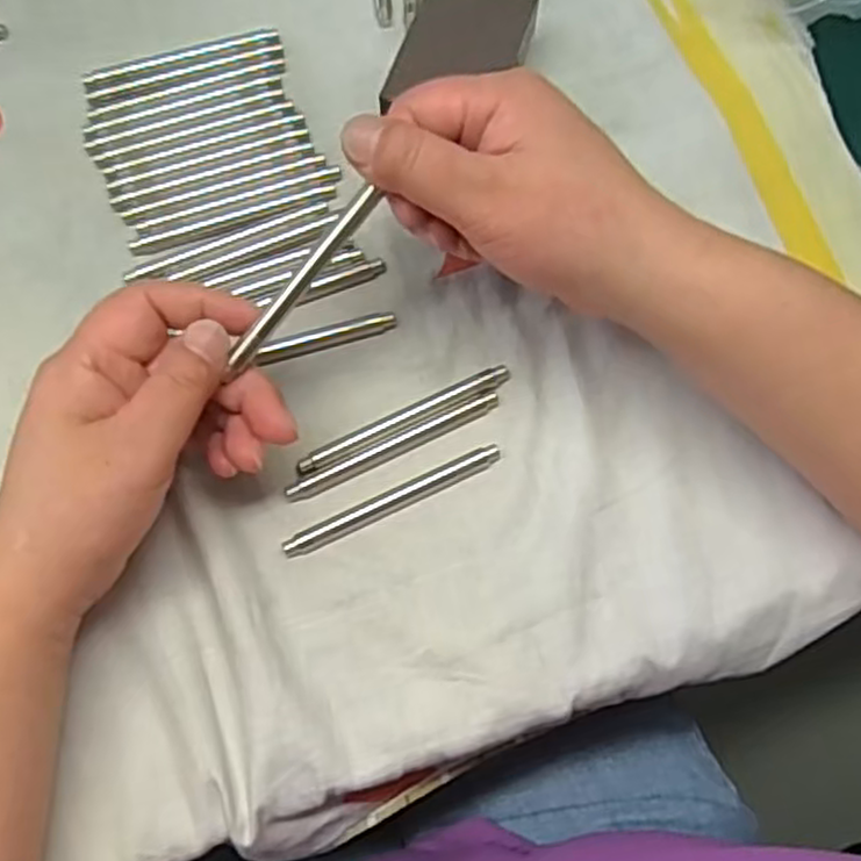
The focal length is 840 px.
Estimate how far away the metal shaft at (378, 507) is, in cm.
33.8
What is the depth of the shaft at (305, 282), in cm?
29.1
